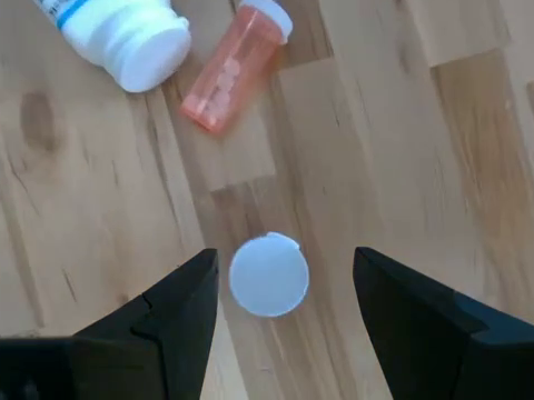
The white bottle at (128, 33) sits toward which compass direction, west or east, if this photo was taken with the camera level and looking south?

east

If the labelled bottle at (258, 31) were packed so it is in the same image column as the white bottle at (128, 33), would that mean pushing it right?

no

